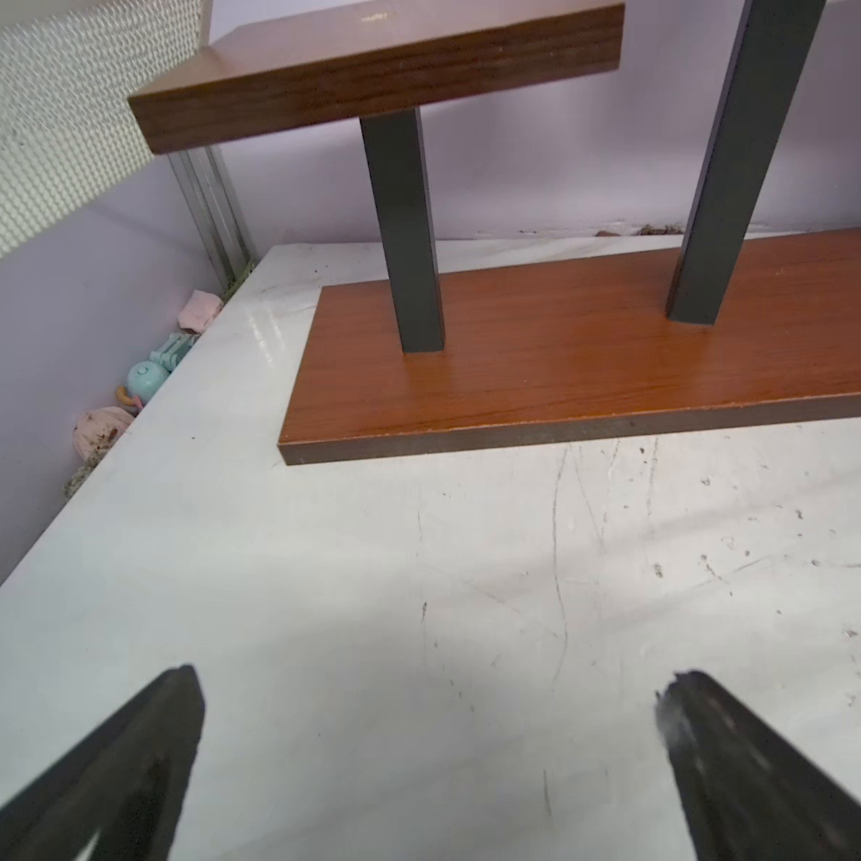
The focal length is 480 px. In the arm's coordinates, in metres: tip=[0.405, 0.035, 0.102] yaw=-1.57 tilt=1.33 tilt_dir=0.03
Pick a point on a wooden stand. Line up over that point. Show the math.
Wooden stand: pixel (845, 333)
Going straight down, the gripper lands at: (468, 817)
Error right in the image ≈ 0.214 m
Error up in the image ≈ 0.188 m
Image right, in the arm's axes = (cos(yaw), sin(yaw)) = (cos(-1.57), sin(-1.57)) = (0.001, -1.000)
Image up, in the arm's axes = (-sin(yaw), cos(yaw)) = (1.000, 0.001)
Move = error right × image right + error up × image up = 0.214 × (0.001, -1.000) + 0.188 × (1.000, 0.001) = (0.188, -0.214) m
Goal = tip + move = (0.405, 0.035) + (0.188, -0.214) = (0.593, -0.179) m
Distance to move = √(0.188² + (-0.214)²) = 0.285 m
Lined up before the move (within 0.02 m)? 0.285 ≥ 0.02, so no
